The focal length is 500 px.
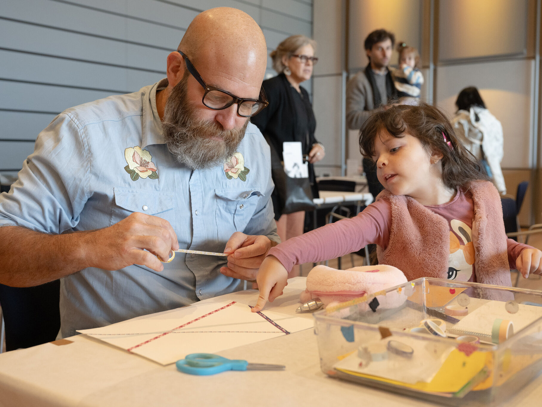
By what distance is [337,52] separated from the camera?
7.99m

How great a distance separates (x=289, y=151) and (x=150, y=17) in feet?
11.5

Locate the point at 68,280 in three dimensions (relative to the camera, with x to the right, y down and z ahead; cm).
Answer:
(-50, 19, 126)

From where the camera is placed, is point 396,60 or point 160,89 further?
point 396,60

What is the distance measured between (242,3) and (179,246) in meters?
6.16

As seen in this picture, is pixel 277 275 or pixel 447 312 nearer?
pixel 447 312

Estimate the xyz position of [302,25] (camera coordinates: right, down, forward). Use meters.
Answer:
(0.50, -2.83, 7.93)

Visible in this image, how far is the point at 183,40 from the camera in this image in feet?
4.41

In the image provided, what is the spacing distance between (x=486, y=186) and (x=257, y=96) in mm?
690

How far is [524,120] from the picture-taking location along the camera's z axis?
261 inches

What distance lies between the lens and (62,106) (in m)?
4.89

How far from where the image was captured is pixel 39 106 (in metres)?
4.71

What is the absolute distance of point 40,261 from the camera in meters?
1.03

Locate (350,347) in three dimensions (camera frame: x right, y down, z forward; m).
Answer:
(0.10, 0.18, 0.63)

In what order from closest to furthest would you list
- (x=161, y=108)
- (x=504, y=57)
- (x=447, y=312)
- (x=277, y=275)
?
(x=447, y=312), (x=277, y=275), (x=161, y=108), (x=504, y=57)

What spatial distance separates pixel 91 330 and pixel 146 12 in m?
5.37

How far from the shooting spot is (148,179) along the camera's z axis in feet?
4.14

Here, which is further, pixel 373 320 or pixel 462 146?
pixel 462 146

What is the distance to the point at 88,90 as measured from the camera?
199 inches

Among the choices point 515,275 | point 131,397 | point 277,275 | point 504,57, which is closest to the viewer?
point 131,397

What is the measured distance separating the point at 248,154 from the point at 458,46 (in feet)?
21.0

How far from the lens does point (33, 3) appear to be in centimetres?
455

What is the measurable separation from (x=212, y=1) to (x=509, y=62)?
159 inches
